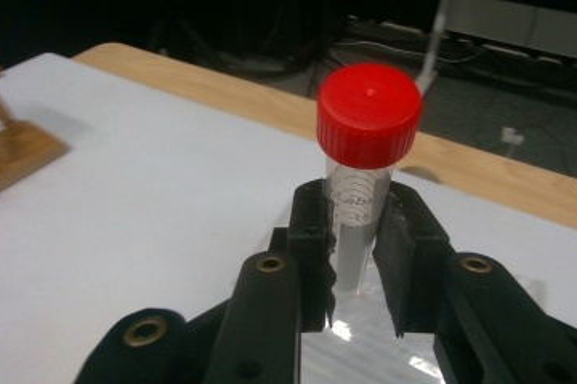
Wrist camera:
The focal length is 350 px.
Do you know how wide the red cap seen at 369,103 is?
The red cap seen at 369,103: about 0.016 metres.
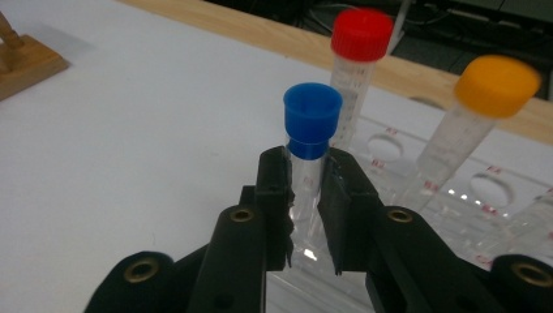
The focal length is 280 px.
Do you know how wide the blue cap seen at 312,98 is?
The blue cap seen at 312,98: about 0.012 metres.
